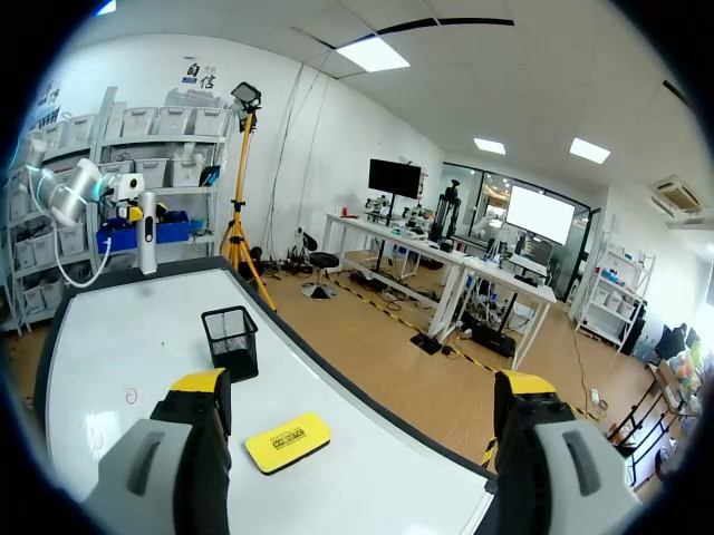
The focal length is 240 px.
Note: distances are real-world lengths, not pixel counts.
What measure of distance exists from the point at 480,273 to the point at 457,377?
77.8 cm

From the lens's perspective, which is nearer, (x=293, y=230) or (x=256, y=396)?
(x=256, y=396)

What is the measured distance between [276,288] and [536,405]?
2.406 m

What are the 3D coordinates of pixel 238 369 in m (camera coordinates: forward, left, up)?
(0.324, 0.205, -0.159)

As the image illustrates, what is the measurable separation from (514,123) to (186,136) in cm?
379.4

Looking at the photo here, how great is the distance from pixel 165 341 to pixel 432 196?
601.1 cm

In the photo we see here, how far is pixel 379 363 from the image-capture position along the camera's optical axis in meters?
1.534

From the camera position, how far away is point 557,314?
3020 mm

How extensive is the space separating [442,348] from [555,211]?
1.522 meters

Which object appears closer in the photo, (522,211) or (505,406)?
(505,406)

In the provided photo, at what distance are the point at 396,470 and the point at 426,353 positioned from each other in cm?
161.7

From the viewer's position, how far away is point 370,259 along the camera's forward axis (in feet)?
12.266

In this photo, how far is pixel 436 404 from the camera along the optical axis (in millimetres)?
1240

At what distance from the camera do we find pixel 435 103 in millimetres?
2646

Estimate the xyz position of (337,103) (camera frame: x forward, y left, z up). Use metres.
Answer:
(2.586, 0.345, 2.319)

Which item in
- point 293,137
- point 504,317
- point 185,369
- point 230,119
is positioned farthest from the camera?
point 293,137

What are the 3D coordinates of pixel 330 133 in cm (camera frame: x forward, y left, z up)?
(273.9, 42.9, 187.7)

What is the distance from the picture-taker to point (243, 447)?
0.212 meters

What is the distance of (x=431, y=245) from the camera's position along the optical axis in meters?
1.923

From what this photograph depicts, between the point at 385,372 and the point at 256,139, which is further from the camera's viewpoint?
the point at 256,139

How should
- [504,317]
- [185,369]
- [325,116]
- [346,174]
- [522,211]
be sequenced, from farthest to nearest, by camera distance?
[346,174], [325,116], [504,317], [522,211], [185,369]

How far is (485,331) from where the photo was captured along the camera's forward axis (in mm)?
2085

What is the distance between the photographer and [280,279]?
2477 millimetres
